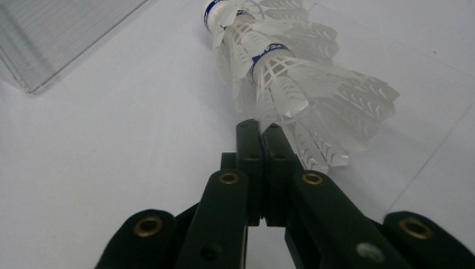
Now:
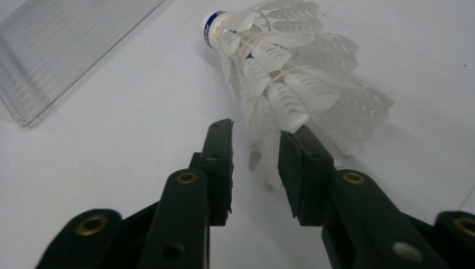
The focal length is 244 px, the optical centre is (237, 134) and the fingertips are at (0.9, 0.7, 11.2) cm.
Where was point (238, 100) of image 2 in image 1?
[228, 82]
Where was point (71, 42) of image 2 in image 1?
[77, 16]
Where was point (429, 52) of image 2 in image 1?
[407, 40]
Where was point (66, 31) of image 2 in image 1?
[72, 7]
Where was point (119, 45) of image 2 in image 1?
[124, 22]
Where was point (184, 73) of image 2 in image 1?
[184, 51]
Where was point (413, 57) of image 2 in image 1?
[393, 44]
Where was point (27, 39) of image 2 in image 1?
[33, 13]
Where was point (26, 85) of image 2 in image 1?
[31, 55]
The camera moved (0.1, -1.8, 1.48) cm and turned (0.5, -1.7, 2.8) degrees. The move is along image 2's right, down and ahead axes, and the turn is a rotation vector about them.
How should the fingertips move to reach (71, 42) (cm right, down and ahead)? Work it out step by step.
Same point in image 1: (77, 16)
Lens distortion: small, but the shift is too small to rely on once the turn is undone
Estimated depth ≈ 22.1 cm
Right of the camera ≈ -15.2 cm
Down from the camera ≈ -8.4 cm
Offset = (right, down, depth) - fingertips = (-15.2, -8.4, 22.1) - (0.9, 0.7, 11.2) = (-16.1, -9.1, 10.9) cm
Between the fingers? no
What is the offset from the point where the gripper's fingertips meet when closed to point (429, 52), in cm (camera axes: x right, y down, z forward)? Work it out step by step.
Same point in image 1: (407, 40)
Lens distortion: small
With the camera's turn undone = (407, 40) rotated by (-0.5, 1.7, -2.8) degrees = (412, 32)
Shift in y = 32 - 52 = -20 px
Pixels from centre = 32 - 134 = -102 px
Depth = (focal length × move down - pixels from centre × move ahead) / shift = (244 × (-1.8) - (-102) × 1.48) / (-20) = (-439.2 - (-150.96)) / (-20) = -288.24 / (-20) = 14.4 cm
Right of the camera ≈ 11.5 cm
Down from the camera ≈ -4.9 cm
Offset = (right, down, depth) - fingertips = (11.5, -4.9, 14.4) - (0.9, 0.7, 11.2) = (10.6, -5.6, 3.2) cm
Between the fingers? no
